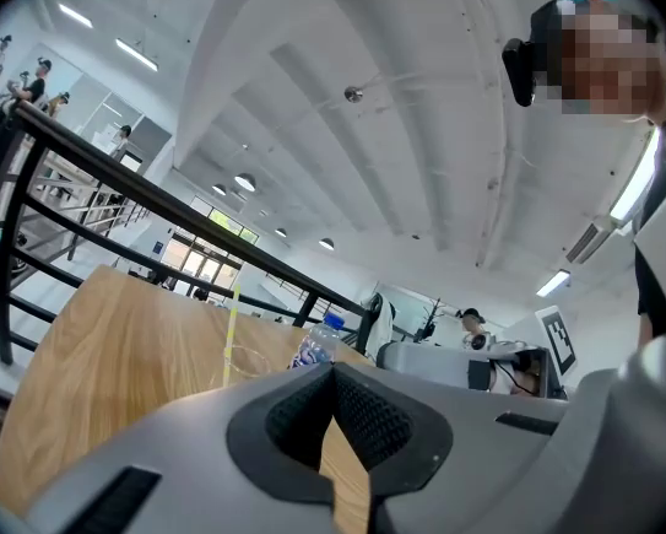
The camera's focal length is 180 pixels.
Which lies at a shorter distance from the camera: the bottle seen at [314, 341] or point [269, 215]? The bottle seen at [314, 341]
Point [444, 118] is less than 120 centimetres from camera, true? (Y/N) N
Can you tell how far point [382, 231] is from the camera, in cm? 639.6 centimetres
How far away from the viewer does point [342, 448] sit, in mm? 258 millimetres
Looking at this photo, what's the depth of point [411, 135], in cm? 260.1 centimetres
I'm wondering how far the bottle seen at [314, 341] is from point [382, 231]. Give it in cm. 647.4 centimetres
